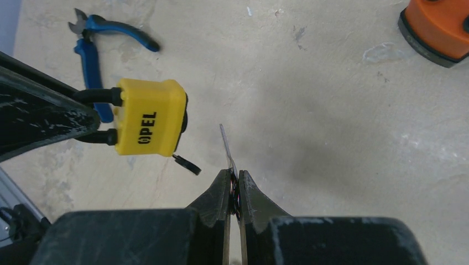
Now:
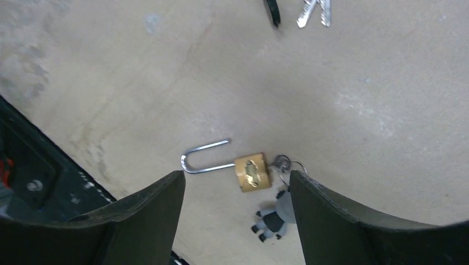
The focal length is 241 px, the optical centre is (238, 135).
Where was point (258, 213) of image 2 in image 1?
out of view
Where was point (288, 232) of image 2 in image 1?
out of view
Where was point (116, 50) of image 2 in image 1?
[112, 182]
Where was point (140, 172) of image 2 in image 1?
out of view
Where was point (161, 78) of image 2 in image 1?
[142, 202]
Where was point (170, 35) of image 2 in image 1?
[143, 169]
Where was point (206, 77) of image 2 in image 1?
[170, 200]
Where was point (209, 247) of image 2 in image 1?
out of view
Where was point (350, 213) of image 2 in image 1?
on the gripper
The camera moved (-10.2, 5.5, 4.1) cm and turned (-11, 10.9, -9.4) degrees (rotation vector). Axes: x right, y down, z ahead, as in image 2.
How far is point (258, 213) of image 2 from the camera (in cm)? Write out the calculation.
Same point in image 1: out of view, so can't triangulate
Depth ≈ 20.7 cm
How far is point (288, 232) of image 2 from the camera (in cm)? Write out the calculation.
Same point in image 1: out of view, so can't triangulate
Depth ≈ 21.1 cm
